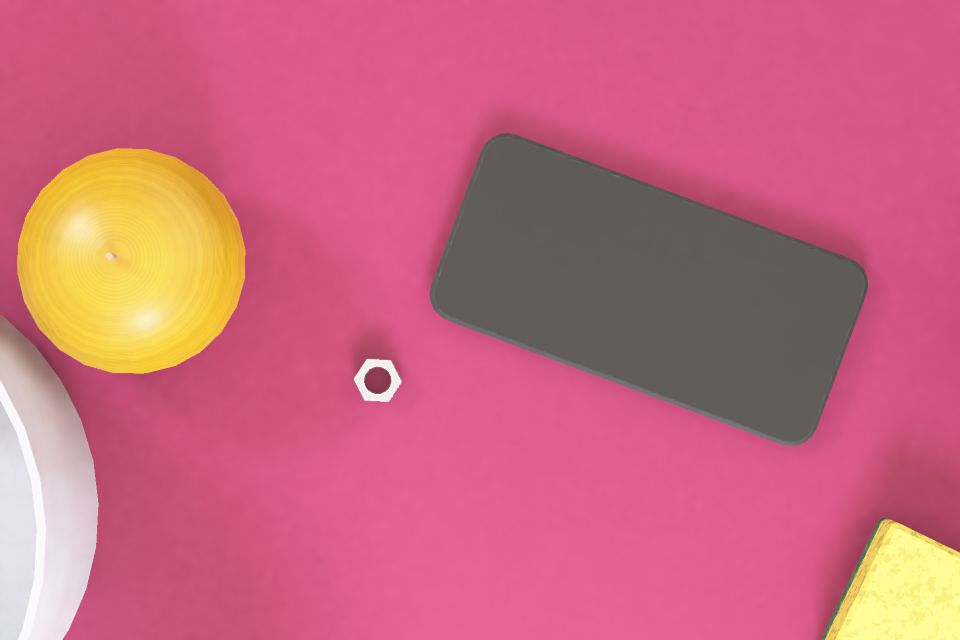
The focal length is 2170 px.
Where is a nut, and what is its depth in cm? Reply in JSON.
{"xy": [366, 391], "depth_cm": 83.9}
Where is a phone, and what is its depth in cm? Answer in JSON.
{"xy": [648, 289], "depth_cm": 83.9}
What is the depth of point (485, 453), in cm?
84.7
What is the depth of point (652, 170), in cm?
84.8
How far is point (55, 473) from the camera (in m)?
0.76
